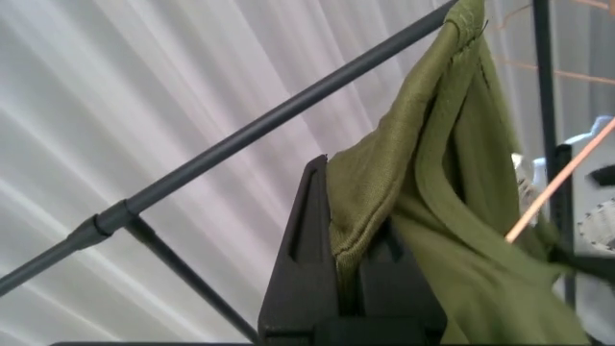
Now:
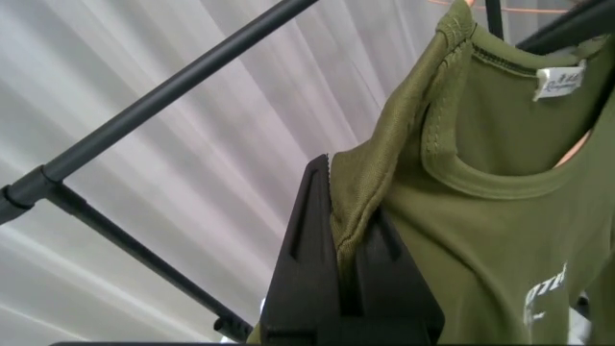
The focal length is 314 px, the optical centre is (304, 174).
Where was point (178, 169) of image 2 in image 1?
[220, 191]
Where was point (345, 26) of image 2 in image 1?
[390, 65]
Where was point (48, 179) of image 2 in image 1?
[129, 212]
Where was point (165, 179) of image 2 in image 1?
[208, 199]
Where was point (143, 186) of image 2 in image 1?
[187, 204]
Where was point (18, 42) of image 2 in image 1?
[100, 73]
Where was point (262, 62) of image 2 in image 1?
hidden
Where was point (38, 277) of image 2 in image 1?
[87, 280]
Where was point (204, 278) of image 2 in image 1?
[233, 296]
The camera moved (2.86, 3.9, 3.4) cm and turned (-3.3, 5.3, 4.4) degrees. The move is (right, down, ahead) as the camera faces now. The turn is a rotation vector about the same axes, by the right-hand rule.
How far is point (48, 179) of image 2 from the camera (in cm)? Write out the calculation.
Same point in image 1: (129, 212)
Lens distortion: small
With the camera's turn undone = (129, 212) rotated by (3.3, -5.3, -4.4) degrees = (93, 211)
Shift in x = 93 - 48 = 45 px
Pixels from centre = 93 - 304 = -211 px
Depth = (focal length * move right - pixels from centre * move ahead) / shift = (314 * 2.86 - (-211) * 3.4) / 45 = (898.04 - (-717.4)) / 45 = 1615.44 / 45 = 35.9 cm
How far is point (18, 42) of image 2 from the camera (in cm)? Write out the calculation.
Same point in image 1: (100, 73)
Lens distortion: small
With the camera's turn undone = (100, 73) rotated by (3.3, -5.3, -4.4) degrees = (42, 63)
Shift in x = 42 - 18 = 24 px
Pixels from centre = 42 - 304 = -262 px
Depth = (focal length * move right - pixels from centre * move ahead) / shift = (314 * 2.86 - (-262) * 3.4) / 24 = (898.04 - (-890.8)) / 24 = 1788.84 / 24 = 74.5 cm
